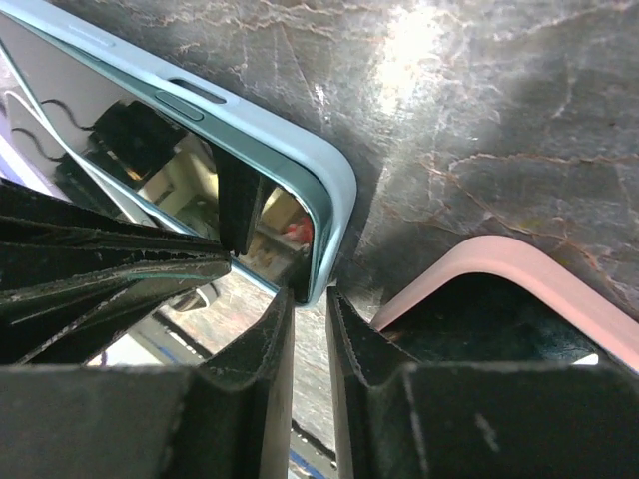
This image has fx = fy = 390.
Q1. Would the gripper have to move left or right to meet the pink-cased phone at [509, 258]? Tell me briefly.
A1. The pink-cased phone at [509, 258] is positioned to the gripper's right.

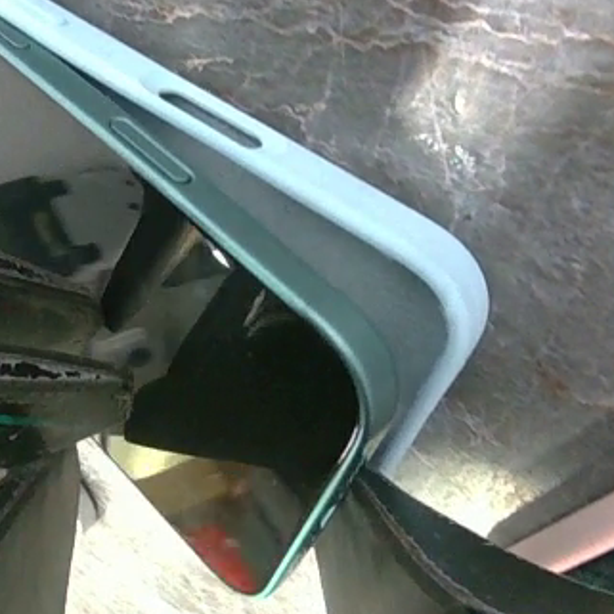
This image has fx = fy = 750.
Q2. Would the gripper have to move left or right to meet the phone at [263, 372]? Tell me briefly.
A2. The phone at [263, 372] is positioned to the gripper's right.

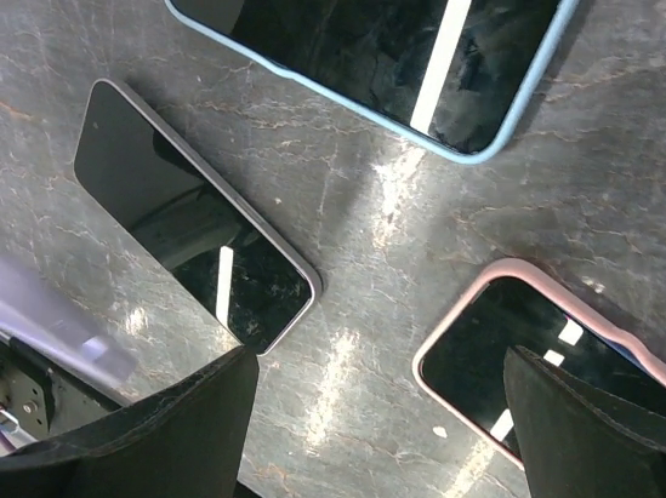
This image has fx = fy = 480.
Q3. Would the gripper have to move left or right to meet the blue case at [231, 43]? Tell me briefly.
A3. The blue case at [231, 43] is positioned to the gripper's left.

